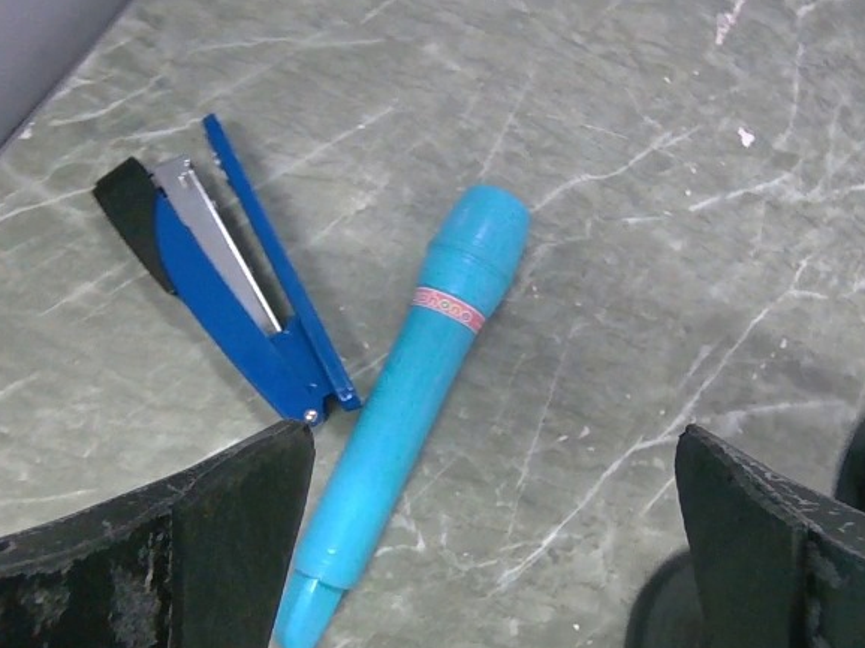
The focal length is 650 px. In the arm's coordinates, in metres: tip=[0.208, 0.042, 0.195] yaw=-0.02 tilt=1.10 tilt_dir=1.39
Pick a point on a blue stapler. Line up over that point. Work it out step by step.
Blue stapler: at (222, 279)
Spot straight below the gripper: (403, 454)
Offset right in the picture: about -0.086 m
Offset up in the picture: about 0.077 m
Picture right, in the arm's axes = (cos(yaw), sin(yaw)) = (cos(-0.02), sin(-0.02)) = (1.000, -0.020)
Picture up, in the arm's axes = (-sin(yaw), cos(yaw)) = (0.020, 1.000)
Move = offset right * picture right + offset up * picture up = -0.086 * (1.000, -0.020) + 0.077 * (0.020, 1.000) = (-0.084, 0.079) m
Goal = tip + move = (0.208, 0.042) + (-0.084, 0.079) = (0.124, 0.121) m
Distance to move = sqrt((-0.084)^2 + 0.079^2) = 0.115 m
Lined up before moving (within 0.02 m)? 0.115 >= 0.02, so no
